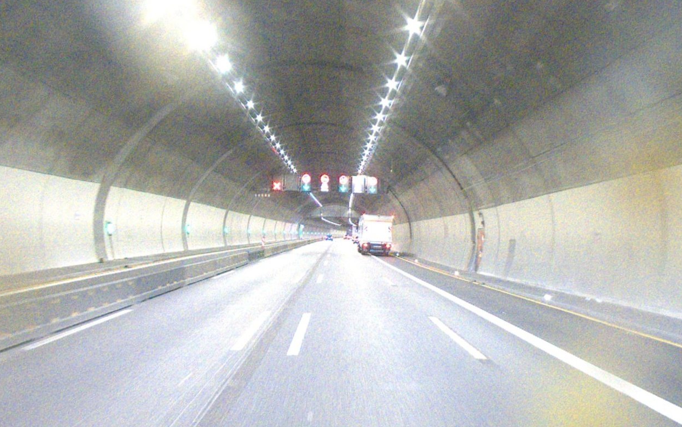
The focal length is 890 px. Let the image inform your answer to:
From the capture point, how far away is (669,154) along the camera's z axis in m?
18.4

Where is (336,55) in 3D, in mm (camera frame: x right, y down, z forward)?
(-161, -5763, 34111)

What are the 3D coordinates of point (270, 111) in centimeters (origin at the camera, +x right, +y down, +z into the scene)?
(-379, -525, 4797)

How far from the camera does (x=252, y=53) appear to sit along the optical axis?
3338cm

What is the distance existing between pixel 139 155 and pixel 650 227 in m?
24.1

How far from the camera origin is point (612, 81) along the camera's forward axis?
1913 centimetres

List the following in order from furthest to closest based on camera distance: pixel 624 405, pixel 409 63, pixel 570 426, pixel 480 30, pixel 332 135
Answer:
1. pixel 332 135
2. pixel 409 63
3. pixel 480 30
4. pixel 624 405
5. pixel 570 426

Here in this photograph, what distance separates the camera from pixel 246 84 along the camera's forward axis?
3911cm

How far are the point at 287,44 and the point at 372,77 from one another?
18.2 ft

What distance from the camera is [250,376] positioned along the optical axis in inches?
378

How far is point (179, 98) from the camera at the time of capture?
35731 millimetres

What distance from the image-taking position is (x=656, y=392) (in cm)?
916

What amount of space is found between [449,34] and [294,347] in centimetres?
1541

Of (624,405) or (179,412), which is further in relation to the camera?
(624,405)

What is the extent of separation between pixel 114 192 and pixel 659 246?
24490 millimetres

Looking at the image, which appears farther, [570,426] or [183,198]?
[183,198]

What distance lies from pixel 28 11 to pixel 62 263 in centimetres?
1235

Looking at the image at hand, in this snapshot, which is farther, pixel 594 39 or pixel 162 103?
pixel 162 103

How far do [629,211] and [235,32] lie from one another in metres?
14.5

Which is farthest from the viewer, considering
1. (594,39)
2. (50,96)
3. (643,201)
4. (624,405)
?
(50,96)

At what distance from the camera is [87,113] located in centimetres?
2889

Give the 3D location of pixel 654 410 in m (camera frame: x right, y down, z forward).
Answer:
(2.88, 1.73, 8.08)

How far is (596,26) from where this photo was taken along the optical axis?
17.8 metres
